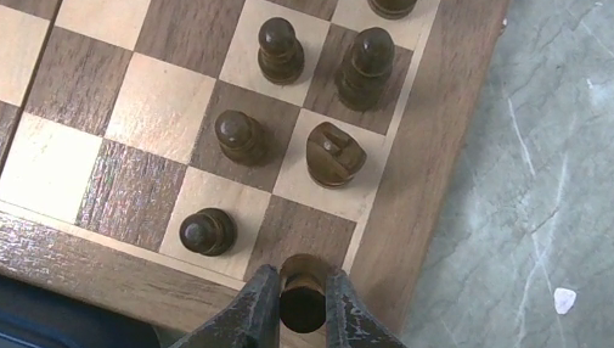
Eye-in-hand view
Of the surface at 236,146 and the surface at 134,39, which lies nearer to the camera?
The surface at 236,146.
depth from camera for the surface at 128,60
About 18.2 cm.
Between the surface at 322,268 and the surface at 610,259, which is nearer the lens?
The surface at 322,268.
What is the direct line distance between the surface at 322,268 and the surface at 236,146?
About 4.6 cm.
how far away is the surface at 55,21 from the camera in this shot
About 18.4 cm.
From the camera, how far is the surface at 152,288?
About 17.4 cm.
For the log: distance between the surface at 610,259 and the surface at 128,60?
About 19.2 cm.
